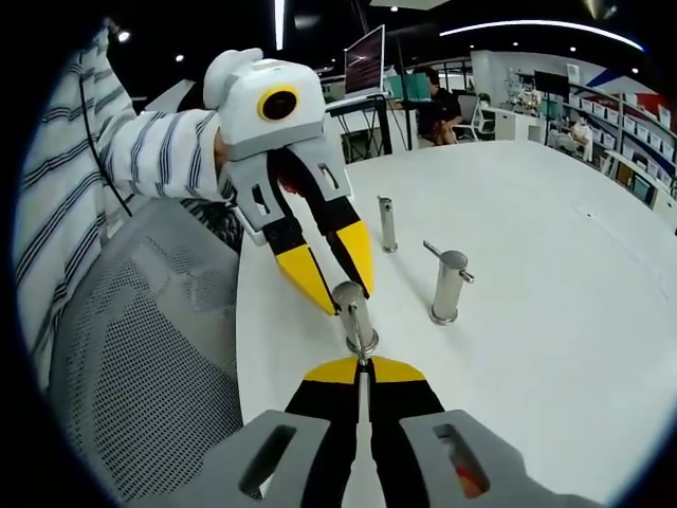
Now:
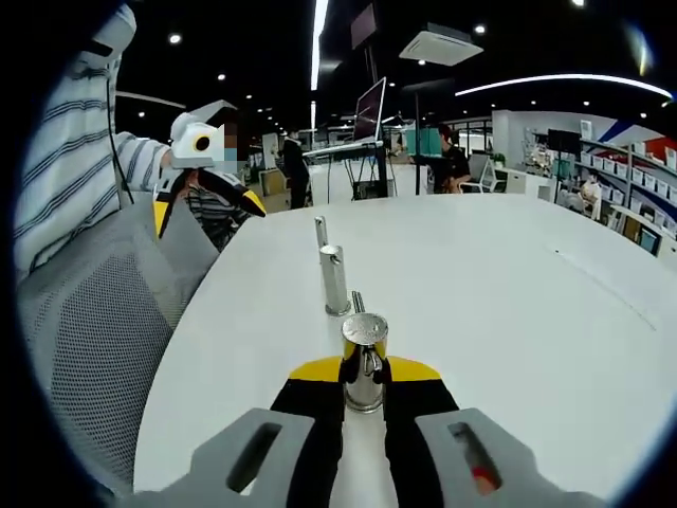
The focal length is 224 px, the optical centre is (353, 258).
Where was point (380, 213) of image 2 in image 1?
[408, 174]
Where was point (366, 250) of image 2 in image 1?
[427, 229]
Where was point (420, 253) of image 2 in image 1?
[484, 228]
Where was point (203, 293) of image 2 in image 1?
[248, 328]
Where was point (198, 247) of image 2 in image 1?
[211, 258]
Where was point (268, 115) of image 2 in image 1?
hidden
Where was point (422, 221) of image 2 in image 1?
[460, 183]
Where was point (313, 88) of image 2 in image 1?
[278, 48]
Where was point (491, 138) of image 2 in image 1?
[471, 77]
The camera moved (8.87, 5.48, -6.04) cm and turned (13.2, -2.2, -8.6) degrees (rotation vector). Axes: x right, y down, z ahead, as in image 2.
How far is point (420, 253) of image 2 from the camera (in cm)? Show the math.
Same point in image 1: (484, 228)
Lens distortion: too large to triangulate
Depth by eye ~ 31.7 cm
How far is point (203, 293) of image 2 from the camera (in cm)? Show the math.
Same point in image 1: (248, 328)
Lens distortion: too large to triangulate
Depth by eye ~ 25.2 cm
